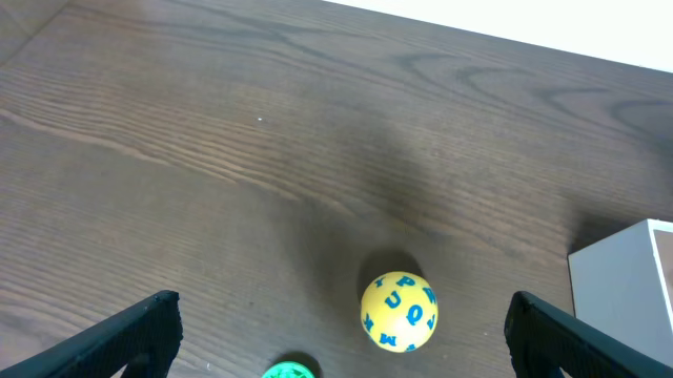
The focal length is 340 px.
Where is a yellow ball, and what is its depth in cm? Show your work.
Pixel: (398, 298)
Endpoints: (399, 272), (399, 352)
Apparent span = 352 - 272 = 80 px
True span ≈ 6.2 cm
Depth = focal length × true span / apparent span = 340 × 6.2 / 80 = 26.4 cm
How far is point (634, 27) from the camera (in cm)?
44.9
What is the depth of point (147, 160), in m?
0.396
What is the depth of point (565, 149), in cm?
42.2
